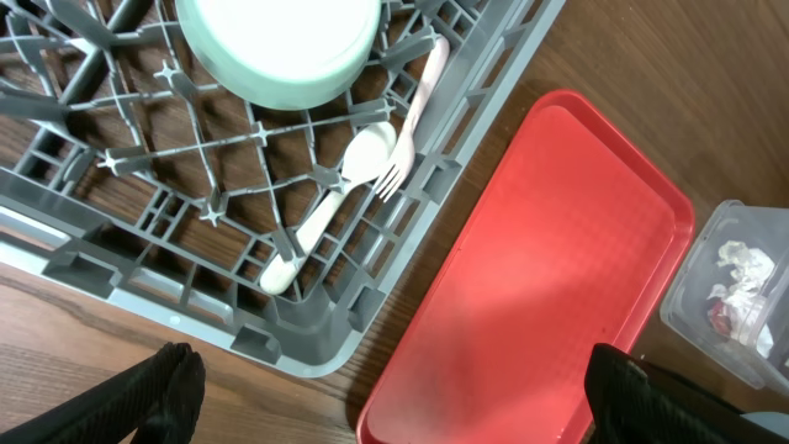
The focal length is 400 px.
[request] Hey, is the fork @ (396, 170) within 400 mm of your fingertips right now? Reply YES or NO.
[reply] YES.
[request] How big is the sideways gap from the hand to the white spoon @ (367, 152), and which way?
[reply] 20 mm to the left.
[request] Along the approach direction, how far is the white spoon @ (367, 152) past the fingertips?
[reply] ~220 mm.
